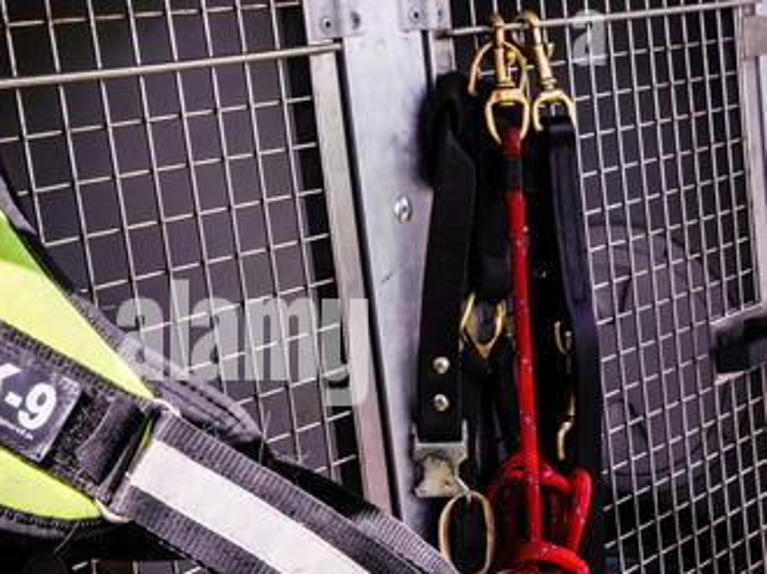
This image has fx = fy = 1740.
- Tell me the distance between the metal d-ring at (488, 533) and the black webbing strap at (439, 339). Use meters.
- 0.15 meters.
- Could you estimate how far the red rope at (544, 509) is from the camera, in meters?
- 1.31 meters.
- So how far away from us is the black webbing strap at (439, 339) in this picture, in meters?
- 1.28 meters.
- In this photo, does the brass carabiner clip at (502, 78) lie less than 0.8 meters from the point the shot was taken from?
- No.
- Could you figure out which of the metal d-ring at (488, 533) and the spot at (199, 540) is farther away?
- The metal d-ring at (488, 533).
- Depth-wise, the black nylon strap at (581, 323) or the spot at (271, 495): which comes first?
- The spot at (271, 495).
